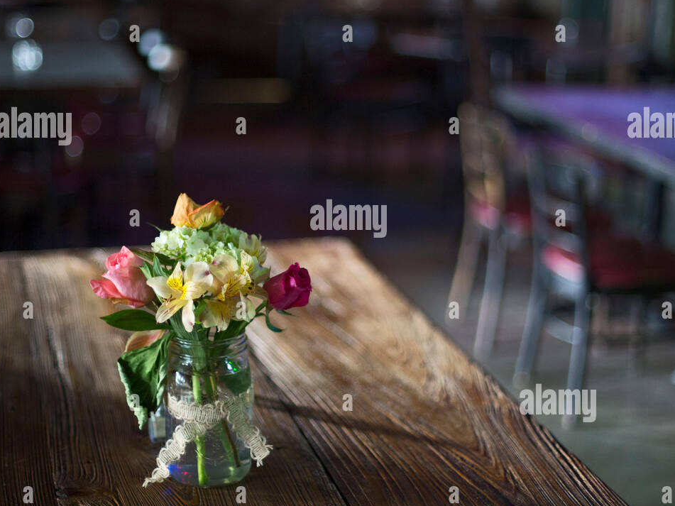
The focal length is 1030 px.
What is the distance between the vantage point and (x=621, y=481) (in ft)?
9.07

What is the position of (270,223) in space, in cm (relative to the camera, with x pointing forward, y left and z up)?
(514, 33, 15)

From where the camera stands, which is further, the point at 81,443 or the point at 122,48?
the point at 122,48

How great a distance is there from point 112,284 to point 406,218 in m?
4.15

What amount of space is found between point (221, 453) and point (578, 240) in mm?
1921

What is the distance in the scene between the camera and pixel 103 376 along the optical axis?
170 centimetres

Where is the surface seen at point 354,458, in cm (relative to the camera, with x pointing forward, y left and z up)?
(145, -2, -29)

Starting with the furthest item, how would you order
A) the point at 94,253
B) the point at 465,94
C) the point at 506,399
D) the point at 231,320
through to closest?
the point at 465,94 → the point at 94,253 → the point at 506,399 → the point at 231,320

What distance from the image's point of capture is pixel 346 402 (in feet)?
5.38

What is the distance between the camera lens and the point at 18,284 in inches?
84.3

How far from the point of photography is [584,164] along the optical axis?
4.03 metres

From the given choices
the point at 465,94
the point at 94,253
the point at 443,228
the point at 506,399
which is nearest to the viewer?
the point at 506,399

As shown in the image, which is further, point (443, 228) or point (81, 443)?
point (443, 228)

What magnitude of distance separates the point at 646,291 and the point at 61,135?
2.35 metres

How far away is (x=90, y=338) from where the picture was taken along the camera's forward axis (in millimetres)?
1860

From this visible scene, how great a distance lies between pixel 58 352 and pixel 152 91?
3.66 metres

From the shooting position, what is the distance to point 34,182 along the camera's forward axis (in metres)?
3.89

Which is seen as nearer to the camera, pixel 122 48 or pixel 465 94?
pixel 122 48

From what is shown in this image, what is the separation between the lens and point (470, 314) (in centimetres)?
406

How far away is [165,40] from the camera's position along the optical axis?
5180 millimetres

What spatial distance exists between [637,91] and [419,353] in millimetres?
2875

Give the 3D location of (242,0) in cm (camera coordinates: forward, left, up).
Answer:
(763, 70, 187)

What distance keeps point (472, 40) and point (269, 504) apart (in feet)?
11.6
